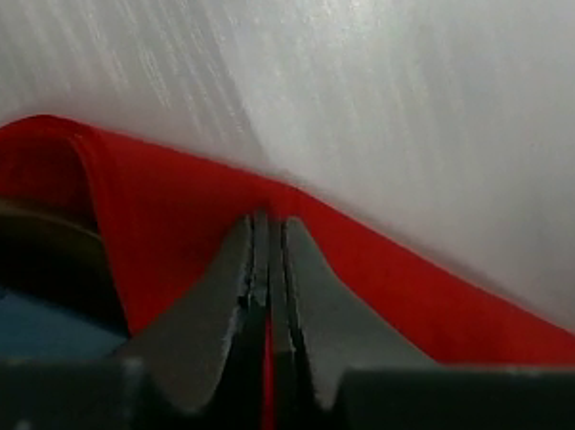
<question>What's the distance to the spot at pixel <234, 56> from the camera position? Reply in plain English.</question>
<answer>I'd estimate 14.5 centimetres.</answer>
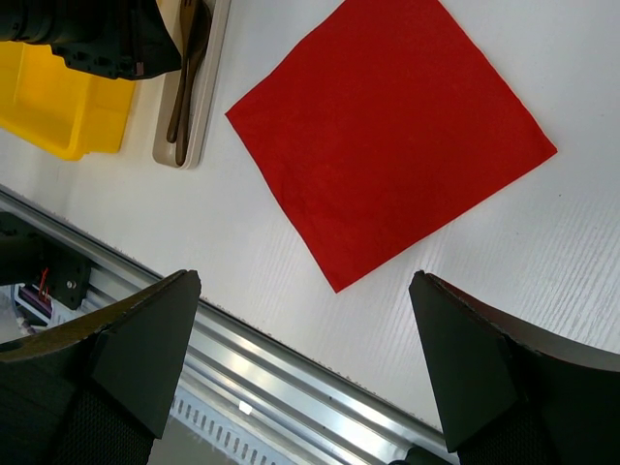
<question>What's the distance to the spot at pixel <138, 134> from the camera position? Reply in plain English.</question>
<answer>I'd estimate 42.3 centimetres.</answer>
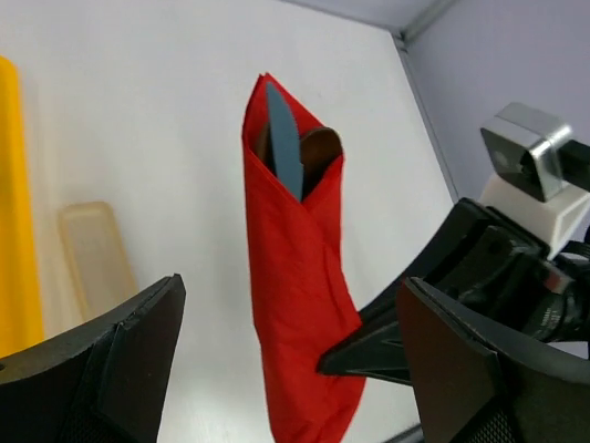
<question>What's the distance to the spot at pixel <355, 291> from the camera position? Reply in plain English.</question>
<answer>I'd estimate 60.2 centimetres.</answer>
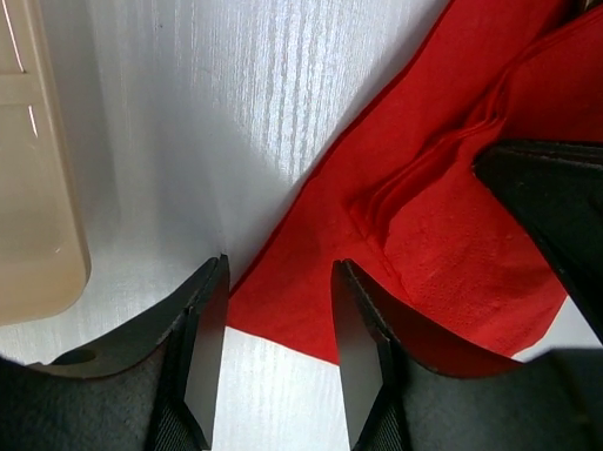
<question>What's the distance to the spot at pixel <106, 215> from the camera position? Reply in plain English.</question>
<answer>I'd estimate 12.8 centimetres.</answer>
